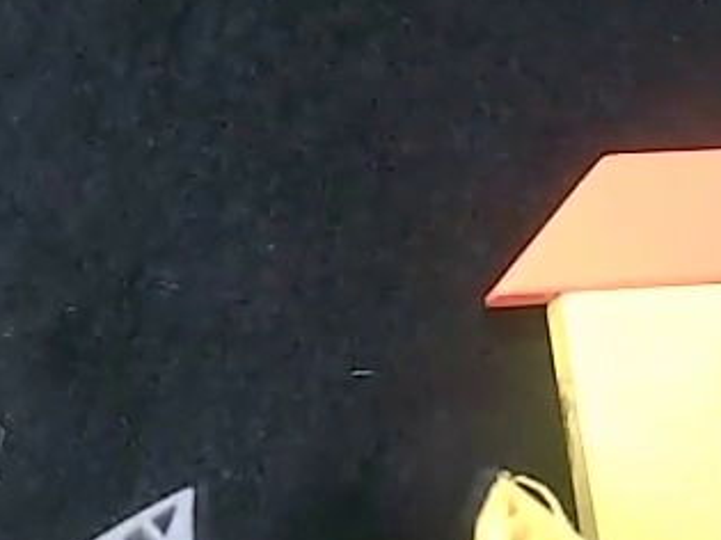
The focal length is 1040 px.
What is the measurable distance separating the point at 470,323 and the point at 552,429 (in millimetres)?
23

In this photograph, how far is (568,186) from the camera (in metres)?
0.198

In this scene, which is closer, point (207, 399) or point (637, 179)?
point (207, 399)

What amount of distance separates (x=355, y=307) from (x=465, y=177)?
0.108ft

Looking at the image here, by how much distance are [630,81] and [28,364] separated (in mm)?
124

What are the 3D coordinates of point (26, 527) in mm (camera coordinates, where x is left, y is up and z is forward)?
(54, -42, 163)

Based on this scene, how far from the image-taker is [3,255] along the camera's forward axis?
0.177 meters

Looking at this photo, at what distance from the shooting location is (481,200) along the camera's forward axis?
194 mm

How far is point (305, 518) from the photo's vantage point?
171 millimetres

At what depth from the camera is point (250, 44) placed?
0.197 meters

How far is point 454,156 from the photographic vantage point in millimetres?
196

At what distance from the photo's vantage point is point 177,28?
19.6 centimetres

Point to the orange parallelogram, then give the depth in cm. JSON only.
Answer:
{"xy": [676, 218], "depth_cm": 19.6}

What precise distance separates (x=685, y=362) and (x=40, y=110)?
0.123 m

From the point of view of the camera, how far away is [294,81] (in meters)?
0.196

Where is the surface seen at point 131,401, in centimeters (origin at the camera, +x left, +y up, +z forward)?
(3.9, -2.2, 17.2)

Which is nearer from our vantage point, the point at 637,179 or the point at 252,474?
the point at 252,474

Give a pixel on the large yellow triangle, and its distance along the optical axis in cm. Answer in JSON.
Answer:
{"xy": [701, 399], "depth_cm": 18.5}
